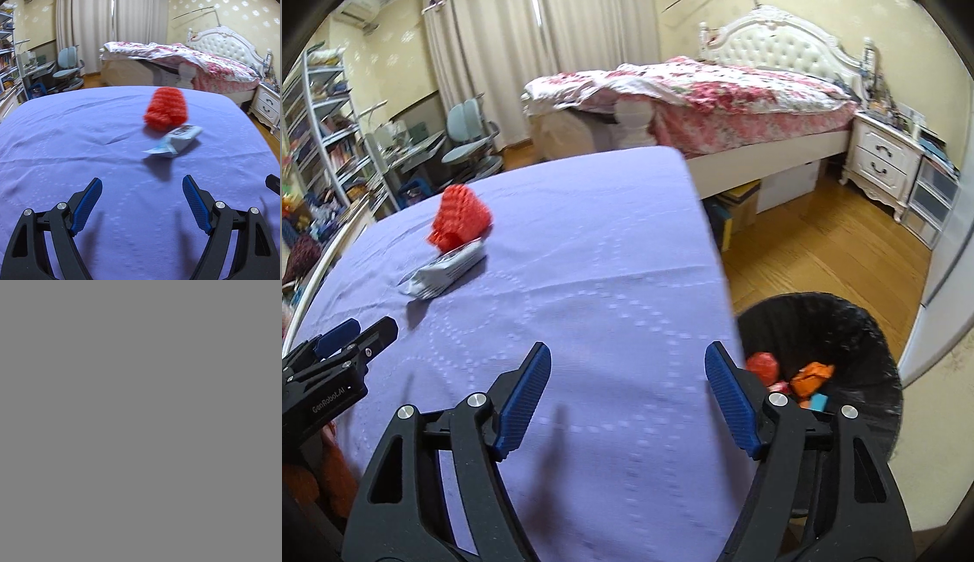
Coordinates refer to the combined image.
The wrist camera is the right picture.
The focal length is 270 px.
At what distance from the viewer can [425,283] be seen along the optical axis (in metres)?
0.19

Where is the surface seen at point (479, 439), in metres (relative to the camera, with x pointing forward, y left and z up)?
(0.053, 0.039, -0.042)

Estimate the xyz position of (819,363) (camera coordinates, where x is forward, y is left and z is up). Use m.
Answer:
(0.288, -0.265, -0.117)

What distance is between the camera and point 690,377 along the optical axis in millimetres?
125

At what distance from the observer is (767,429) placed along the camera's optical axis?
0.201ft

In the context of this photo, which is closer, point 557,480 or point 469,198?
point 557,480

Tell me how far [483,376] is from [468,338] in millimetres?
36

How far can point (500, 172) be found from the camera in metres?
2.06

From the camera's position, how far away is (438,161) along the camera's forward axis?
197.2cm

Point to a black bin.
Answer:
(857, 328)

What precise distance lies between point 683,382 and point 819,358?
0.990 ft

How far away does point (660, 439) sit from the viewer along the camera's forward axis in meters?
0.11

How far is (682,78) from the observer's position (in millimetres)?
704

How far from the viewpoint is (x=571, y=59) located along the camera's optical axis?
203.2 centimetres

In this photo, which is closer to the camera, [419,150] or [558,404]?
[558,404]

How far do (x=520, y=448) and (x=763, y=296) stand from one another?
913 mm

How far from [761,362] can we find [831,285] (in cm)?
86.7

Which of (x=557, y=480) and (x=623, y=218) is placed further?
(x=623, y=218)
